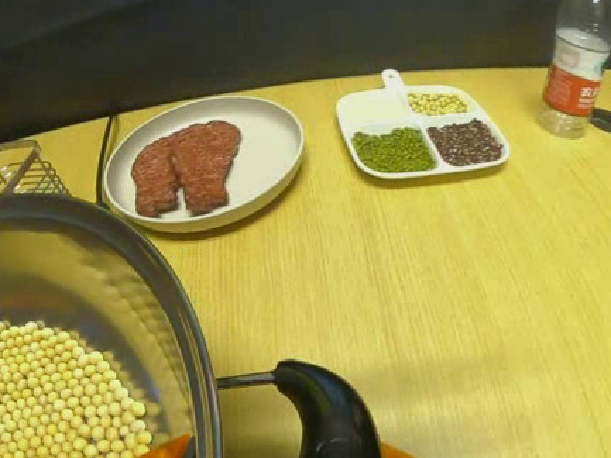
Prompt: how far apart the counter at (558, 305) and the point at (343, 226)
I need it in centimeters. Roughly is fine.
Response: 19 centimeters

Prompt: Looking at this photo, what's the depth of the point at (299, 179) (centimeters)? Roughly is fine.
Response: 43 centimeters

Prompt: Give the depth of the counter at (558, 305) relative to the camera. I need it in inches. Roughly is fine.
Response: 12 inches

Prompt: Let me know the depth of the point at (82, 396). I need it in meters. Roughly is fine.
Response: 0.17 meters

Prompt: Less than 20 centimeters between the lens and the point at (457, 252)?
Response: No

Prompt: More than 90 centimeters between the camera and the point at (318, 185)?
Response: No

